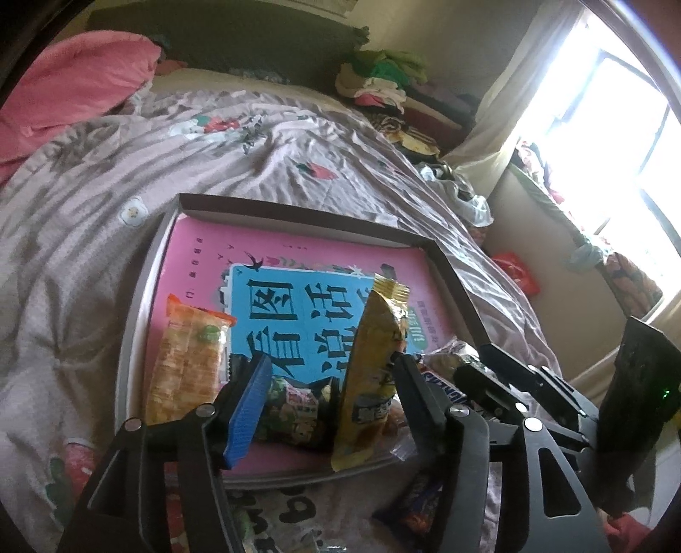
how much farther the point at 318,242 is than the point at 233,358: 12.4 cm
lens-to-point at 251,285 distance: 20.5 cm
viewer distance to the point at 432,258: 31.3 cm
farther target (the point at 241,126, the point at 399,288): the point at 241,126
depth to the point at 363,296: 24.5 cm
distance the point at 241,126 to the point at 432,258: 42.4 cm
